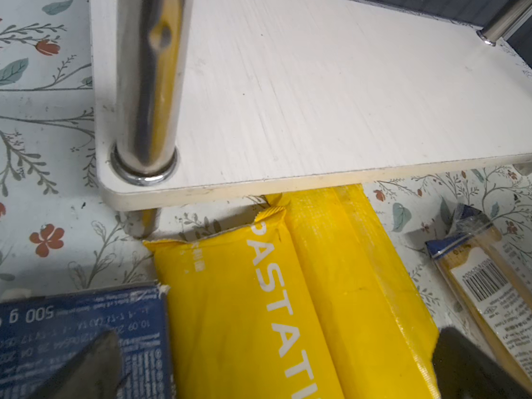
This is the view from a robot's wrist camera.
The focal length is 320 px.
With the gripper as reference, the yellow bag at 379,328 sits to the right.
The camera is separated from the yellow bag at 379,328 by 19.2 cm.
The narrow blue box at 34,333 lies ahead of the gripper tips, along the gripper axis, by 2.3 cm.
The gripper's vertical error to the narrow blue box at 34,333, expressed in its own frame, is 2.6 cm down.
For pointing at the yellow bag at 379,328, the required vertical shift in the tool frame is down.
